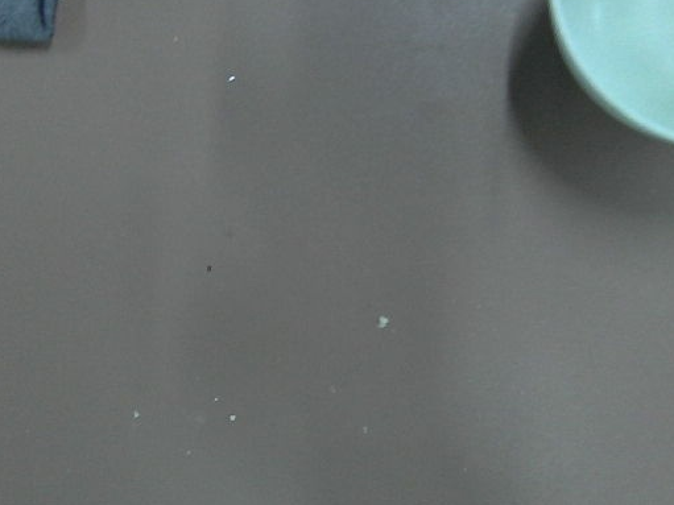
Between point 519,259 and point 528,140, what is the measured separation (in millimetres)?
54

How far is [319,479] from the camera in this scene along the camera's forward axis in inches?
11.65

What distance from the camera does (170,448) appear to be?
1.008 feet

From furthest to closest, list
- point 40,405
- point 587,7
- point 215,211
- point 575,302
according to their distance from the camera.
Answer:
1. point 40,405
2. point 215,211
3. point 575,302
4. point 587,7

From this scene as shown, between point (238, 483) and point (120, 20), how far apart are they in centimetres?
23.3

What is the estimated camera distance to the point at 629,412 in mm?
272

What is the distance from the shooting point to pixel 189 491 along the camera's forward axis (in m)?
0.31

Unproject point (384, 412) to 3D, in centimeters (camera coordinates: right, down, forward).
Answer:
(2.2, 7.5, 28.9)

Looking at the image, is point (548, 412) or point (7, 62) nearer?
point (548, 412)

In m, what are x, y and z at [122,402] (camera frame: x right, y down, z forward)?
(-0.107, 0.075, 0.310)

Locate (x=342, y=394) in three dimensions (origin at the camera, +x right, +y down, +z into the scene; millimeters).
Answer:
(3, 68, 292)

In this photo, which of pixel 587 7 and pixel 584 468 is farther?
pixel 584 468

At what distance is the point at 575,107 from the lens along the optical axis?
267 millimetres

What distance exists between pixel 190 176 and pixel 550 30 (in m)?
0.18

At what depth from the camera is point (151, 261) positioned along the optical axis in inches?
11.94

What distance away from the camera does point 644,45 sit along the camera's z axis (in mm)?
251

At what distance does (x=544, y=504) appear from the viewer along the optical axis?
0.918 feet

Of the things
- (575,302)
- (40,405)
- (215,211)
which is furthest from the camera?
(40,405)

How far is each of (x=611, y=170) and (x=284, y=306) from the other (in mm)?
162

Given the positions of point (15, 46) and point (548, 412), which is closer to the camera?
point (548, 412)

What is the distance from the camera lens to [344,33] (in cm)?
28.1

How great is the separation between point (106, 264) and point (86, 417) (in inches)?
3.08

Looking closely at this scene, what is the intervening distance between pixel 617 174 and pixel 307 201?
14.0 cm
